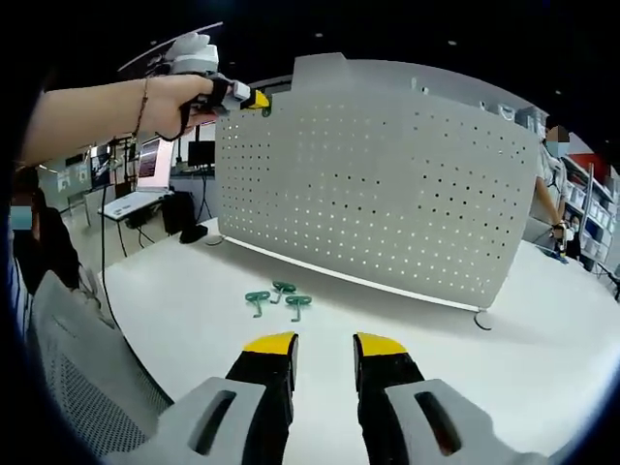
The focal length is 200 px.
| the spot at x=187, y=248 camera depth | 47.8 centimeters |
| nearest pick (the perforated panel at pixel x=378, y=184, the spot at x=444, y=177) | the spot at x=444, y=177 |
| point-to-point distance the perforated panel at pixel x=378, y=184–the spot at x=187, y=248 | 50.4 centimeters |
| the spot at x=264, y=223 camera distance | 46.3 centimeters |
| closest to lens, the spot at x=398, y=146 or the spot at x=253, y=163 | the spot at x=398, y=146 |
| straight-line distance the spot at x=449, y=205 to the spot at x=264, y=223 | 38.5 centimeters |
